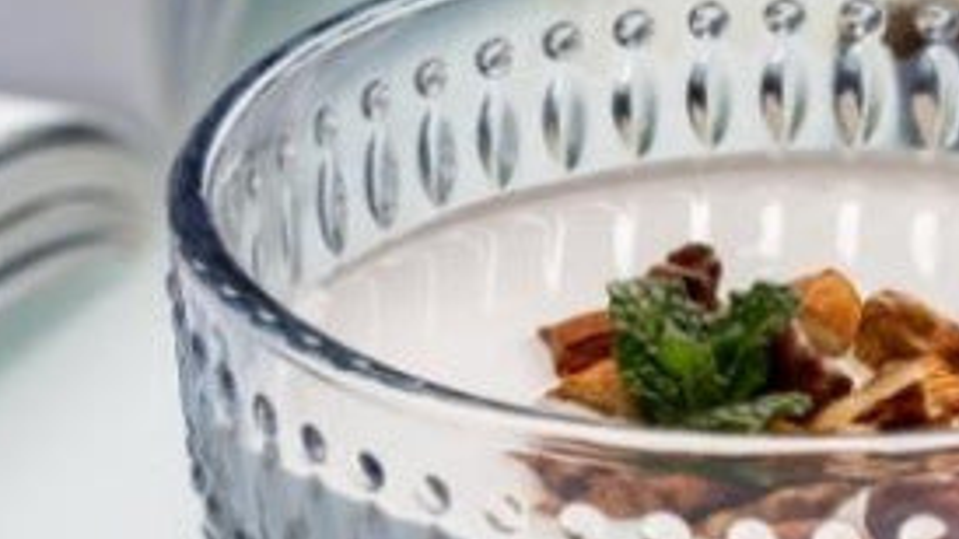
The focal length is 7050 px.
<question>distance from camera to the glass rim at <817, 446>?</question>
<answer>21.5 inches</answer>
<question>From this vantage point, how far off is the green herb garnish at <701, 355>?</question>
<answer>23.5 inches</answer>
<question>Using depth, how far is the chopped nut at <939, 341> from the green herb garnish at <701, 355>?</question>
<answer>0.9 inches</answer>
